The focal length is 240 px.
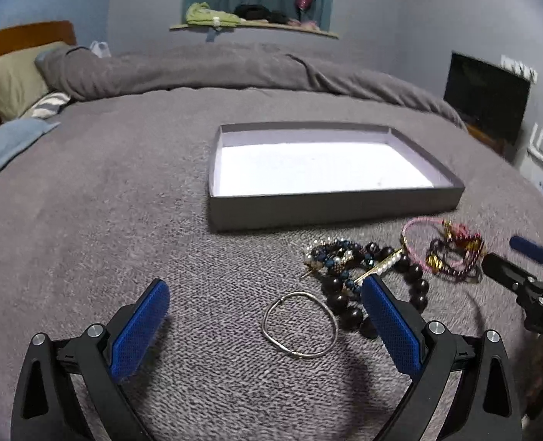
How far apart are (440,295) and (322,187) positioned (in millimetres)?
171

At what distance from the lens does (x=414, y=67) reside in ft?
5.432

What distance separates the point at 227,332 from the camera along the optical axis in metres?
0.125

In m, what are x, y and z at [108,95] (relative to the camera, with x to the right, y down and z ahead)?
(-0.591, -0.449, 0.619)

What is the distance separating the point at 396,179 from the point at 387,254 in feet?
0.500

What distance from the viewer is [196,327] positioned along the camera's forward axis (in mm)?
124

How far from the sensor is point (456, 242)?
18.9 centimetres

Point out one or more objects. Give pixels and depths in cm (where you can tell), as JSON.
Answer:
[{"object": "dark bead bracelet", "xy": [414, 290]}, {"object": "silver bangle", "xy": [300, 322]}, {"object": "black TV", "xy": [487, 94]}, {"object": "empty grey box", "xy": [327, 211], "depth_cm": 20.0}, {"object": "rolled duvet", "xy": [227, 71], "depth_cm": 65.0}, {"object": "grey bedspread", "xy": [93, 209], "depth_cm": 20.8}]

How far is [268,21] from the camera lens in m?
1.710

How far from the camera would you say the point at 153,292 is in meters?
0.098

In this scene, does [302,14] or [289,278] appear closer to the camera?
[289,278]

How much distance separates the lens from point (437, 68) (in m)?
1.378

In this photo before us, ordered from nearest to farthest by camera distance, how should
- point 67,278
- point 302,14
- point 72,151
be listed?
1. point 67,278
2. point 72,151
3. point 302,14

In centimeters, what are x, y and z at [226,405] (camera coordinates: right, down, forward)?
(-2.1, 9.1, 8.9)

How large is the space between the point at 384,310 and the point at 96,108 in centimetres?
83.0

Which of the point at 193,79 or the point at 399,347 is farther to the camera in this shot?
the point at 193,79

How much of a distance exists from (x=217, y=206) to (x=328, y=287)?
0.102 meters

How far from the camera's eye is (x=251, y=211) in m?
0.188
